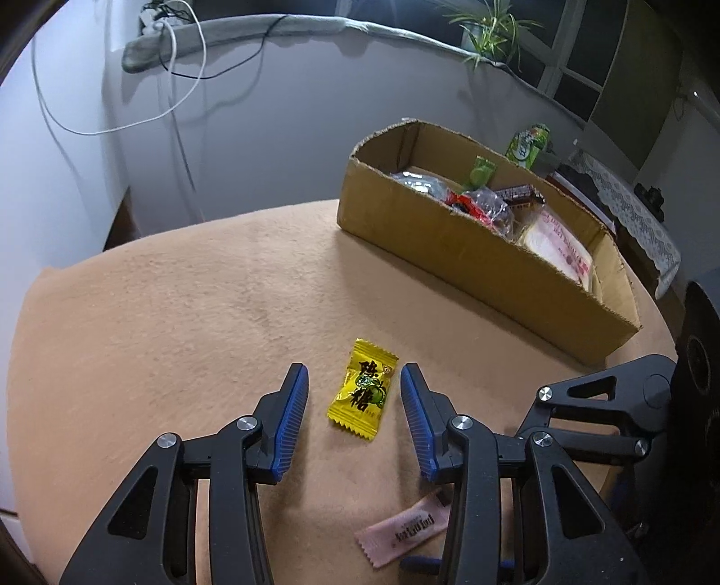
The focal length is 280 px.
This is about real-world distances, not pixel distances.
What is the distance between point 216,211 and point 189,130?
22.3 cm

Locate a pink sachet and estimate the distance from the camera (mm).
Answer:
[405,533], 94 mm

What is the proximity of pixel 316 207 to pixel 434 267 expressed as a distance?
0.110 meters

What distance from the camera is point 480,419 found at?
0.138m

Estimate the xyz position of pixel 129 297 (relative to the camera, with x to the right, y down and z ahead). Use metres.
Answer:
(-0.153, -0.001, 0.142)

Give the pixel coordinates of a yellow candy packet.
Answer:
(363, 395)

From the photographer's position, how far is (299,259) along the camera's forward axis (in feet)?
0.606

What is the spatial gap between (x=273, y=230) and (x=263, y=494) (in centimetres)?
17.3

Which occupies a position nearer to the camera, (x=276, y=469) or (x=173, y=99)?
(x=276, y=469)

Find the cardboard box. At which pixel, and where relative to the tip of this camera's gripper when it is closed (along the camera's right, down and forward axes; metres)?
(472,252), offset (0.073, -0.063, 0.028)

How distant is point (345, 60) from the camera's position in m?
0.407

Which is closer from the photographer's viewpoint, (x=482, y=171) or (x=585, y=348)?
(x=585, y=348)

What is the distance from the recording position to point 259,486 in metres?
0.101

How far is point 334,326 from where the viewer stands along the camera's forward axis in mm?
159

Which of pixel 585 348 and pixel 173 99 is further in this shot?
pixel 173 99

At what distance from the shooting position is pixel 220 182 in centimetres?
53.2

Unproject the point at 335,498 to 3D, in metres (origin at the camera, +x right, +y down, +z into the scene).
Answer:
(-0.009, 0.092, 0.104)

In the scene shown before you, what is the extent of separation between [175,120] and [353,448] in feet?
1.984

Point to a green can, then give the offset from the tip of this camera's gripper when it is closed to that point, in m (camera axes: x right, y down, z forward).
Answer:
[529, 143], offset (0.565, -0.539, 0.530)

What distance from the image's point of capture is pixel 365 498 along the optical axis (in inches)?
4.16

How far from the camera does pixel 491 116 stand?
0.620 metres
